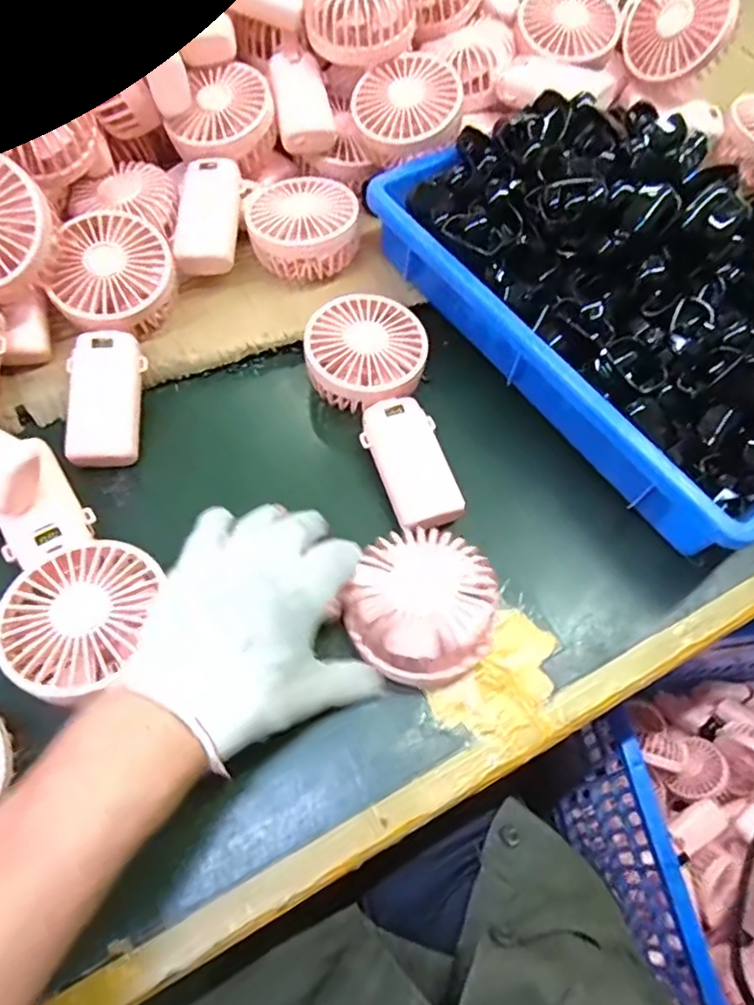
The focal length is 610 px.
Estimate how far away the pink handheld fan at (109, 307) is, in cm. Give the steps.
Endpoints: (131, 211), (71, 464)
Physical size ≈ 18.0 cm
Size in pixels = √((131 − 71)² + (464 − 211)²) = 260 px
Distance = focal length × physical size ÷ size in pixels = 610 × 18.0 ÷ 260 = 42.2 cm
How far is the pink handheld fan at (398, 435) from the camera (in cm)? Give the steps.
Endpoints: (354, 294), (407, 530)
Physical size ≈ 16.9 cm
Size in pixels = √((407 − 354)² + (530 − 294)²) = 242 px
Distance = focal length × physical size ÷ size in pixels = 610 × 16.9 ÷ 242 = 42.6 cm
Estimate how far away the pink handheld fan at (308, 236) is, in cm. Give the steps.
Endpoints: (245, 225), (359, 225)
Physical size ≈ 9.2 cm
Size in pixels = 359 − 245 = 114 px
Distance = focal length × physical size ÷ size in pixels = 610 × 9.2 ÷ 114 = 49.2 cm
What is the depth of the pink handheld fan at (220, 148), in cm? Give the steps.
Endpoints: (219, 65), (219, 275)
Physical size ≈ 16.5 cm
Size in pixels = 275 − 65 = 210 px
Distance = focal length × physical size ÷ size in pixels = 610 × 16.5 ÷ 210 = 47.9 cm
